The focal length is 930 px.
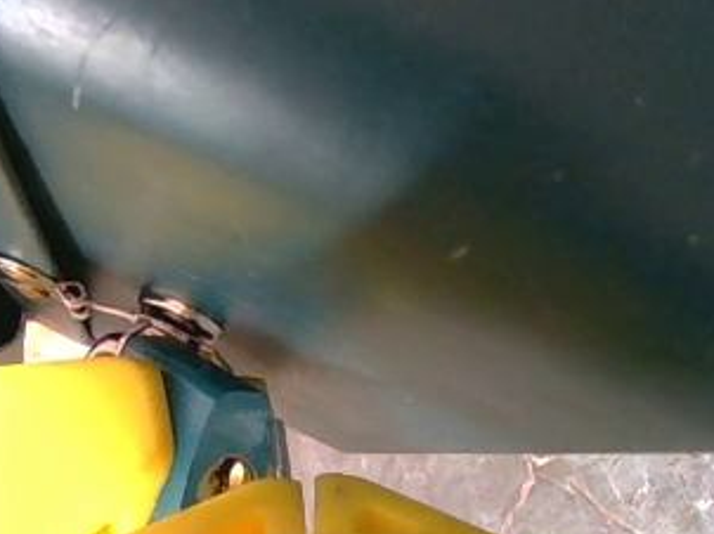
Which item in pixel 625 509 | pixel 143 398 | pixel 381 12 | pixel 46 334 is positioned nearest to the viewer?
pixel 381 12

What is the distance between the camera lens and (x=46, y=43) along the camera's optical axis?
0.059 meters

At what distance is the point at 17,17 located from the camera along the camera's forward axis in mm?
59

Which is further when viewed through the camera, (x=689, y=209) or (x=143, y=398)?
(x=143, y=398)

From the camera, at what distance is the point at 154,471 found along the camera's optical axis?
0.358ft

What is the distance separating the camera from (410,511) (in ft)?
0.279

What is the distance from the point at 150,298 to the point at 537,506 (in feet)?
0.620

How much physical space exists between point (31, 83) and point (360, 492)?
0.048m

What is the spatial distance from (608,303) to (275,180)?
0.024 metres

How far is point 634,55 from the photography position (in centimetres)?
6.0

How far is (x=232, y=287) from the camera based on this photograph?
8.9 cm

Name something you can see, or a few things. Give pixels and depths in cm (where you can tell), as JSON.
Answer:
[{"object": "metal glint", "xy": [228, 476]}, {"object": "tiny teal padlock", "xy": [202, 414], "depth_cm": 10.9}, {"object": "small metal ring", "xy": [169, 313]}]

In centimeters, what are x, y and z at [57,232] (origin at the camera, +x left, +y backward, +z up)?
(3.3, -9.9, 0.4)

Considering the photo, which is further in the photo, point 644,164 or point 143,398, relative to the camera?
point 143,398

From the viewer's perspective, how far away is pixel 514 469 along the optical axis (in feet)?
0.925

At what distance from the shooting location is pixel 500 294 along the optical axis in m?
0.064

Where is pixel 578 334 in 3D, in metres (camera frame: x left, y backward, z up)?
(-0.015, -0.067, -0.005)
